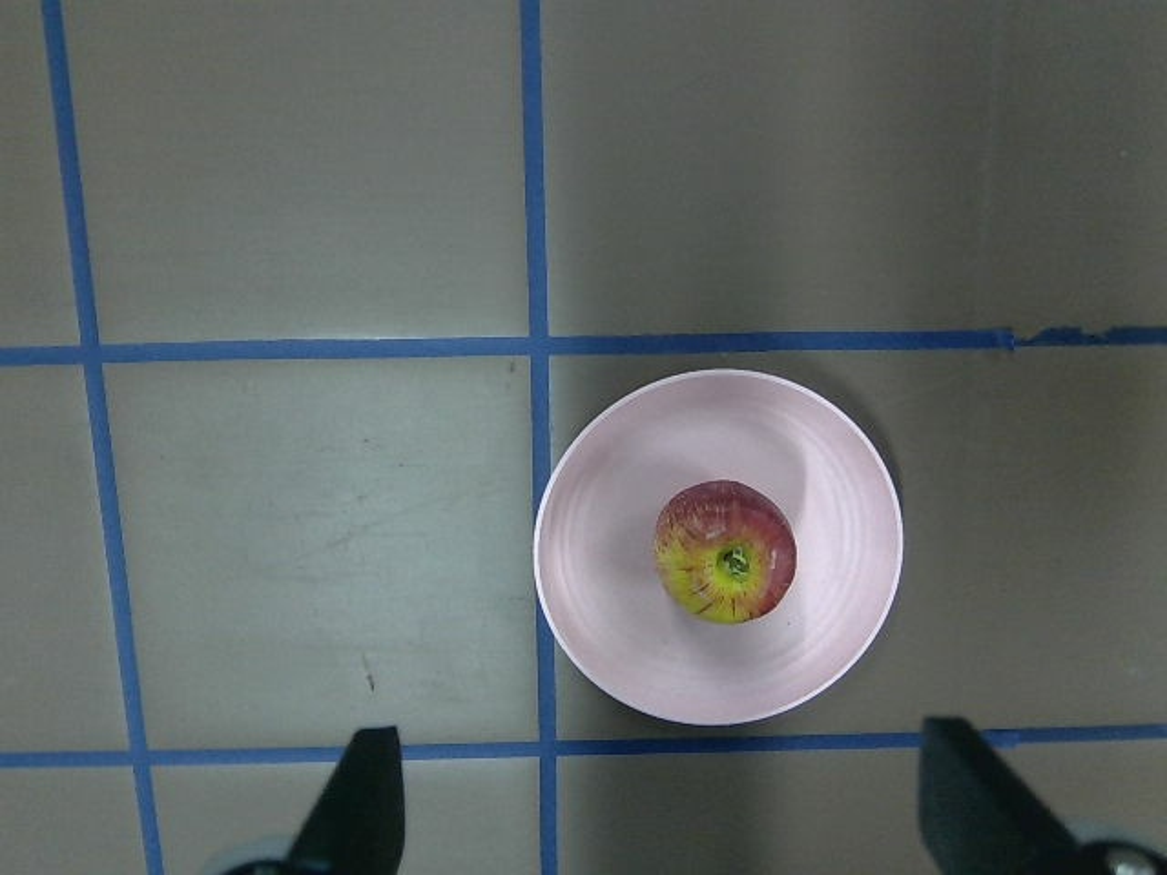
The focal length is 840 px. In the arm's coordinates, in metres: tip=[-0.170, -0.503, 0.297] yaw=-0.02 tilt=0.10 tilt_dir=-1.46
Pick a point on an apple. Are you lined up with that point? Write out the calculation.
Apple: pixel (726, 555)
Going straight down, the gripper lands at: (604, 436)
Error right in the picture ≈ 0.057 m
Error up in the picture ≈ -0.049 m
Picture right, in the arm's axes = (cos(yaw), sin(yaw)) = (cos(-0.02), sin(-0.02)) = (1.000, -0.020)
Picture up, in the arm's axes = (-sin(yaw), cos(yaw)) = (0.020, 1.000)
Move = error right · picture right + error up · picture up = 0.057 · (1.000, -0.020) + (-0.049) · (0.020, 1.000) = (0.056, -0.050) m
Goal = tip + move = (-0.170, -0.503) + (0.056, -0.050) = (-0.114, -0.553) m
Distance to move = √(0.056² + (-0.050)²) = 0.075 m
Lined up (within 0.02 m)? 0.075 ≥ 0.02, so no
